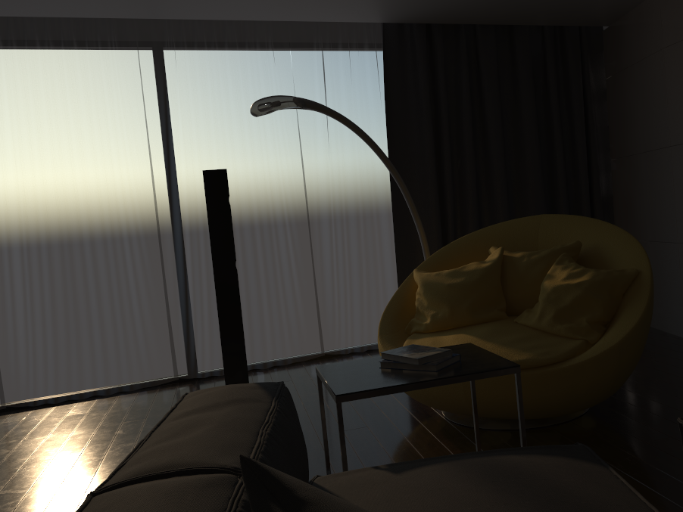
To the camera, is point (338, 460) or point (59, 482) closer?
point (338, 460)

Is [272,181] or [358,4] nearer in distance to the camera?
[358,4]

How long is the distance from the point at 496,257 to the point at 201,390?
226 cm

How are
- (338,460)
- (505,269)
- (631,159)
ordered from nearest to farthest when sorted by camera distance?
(338,460) → (505,269) → (631,159)

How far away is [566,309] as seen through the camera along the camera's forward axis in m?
3.15

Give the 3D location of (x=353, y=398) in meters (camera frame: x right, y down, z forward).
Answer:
(0.04, 0.42, 2.00)

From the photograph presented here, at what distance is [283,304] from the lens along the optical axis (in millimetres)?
5245

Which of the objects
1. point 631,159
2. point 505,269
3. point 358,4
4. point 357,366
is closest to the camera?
point 357,366

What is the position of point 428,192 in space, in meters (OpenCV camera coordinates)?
(0.67, -0.49, 5.09)

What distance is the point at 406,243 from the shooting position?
16.8 ft

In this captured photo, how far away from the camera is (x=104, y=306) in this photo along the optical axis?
487cm

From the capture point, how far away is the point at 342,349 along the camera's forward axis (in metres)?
5.36

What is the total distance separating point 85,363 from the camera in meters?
4.87

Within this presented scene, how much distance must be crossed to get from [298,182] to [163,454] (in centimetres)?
407

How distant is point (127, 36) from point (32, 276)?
5.87 ft

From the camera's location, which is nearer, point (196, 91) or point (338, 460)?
point (338, 460)

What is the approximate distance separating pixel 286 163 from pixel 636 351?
3.10 m

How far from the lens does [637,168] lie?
507 centimetres

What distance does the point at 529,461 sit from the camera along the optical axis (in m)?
1.64

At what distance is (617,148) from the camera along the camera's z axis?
5.41m

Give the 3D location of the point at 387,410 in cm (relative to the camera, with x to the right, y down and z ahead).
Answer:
(26, 86, 373)

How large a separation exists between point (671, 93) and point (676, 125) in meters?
0.23

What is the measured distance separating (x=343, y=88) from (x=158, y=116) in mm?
1409
